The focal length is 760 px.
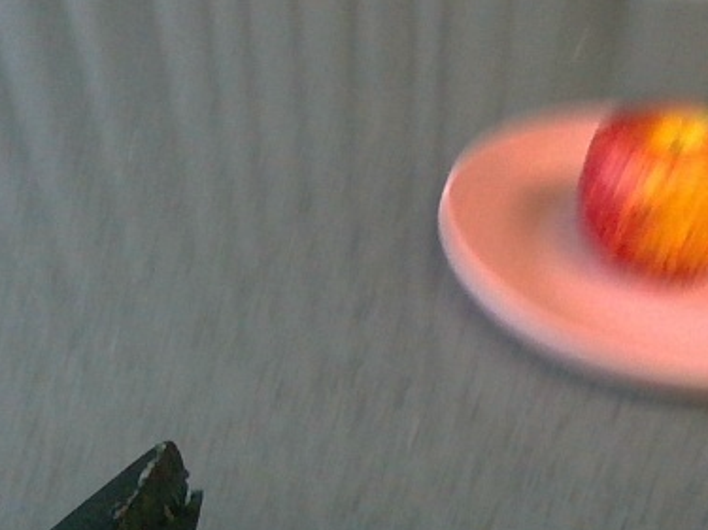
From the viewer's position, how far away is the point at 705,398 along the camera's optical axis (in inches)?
9.94

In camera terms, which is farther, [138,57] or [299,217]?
[138,57]

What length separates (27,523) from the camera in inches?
9.62

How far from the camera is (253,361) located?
29.8cm

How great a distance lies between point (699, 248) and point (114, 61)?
1.418 ft

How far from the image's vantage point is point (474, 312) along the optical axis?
313 mm

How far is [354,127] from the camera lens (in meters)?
0.459

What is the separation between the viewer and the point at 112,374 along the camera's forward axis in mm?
296

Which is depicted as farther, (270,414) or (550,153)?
(550,153)

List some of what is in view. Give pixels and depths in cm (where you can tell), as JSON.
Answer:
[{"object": "apple", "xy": [667, 191], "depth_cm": 27.7}, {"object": "plate", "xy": [571, 321]}]

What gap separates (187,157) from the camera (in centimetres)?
43.5

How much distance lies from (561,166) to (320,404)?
0.190 m

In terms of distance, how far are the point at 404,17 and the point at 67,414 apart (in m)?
0.442

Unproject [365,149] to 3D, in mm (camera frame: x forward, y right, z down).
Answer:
(433, 7, -65)

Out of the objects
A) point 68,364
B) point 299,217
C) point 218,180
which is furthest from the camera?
point 218,180

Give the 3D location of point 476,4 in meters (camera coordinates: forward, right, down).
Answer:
(0.639, 0.105, -0.220)

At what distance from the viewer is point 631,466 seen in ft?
0.805

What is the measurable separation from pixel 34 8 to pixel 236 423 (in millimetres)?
518
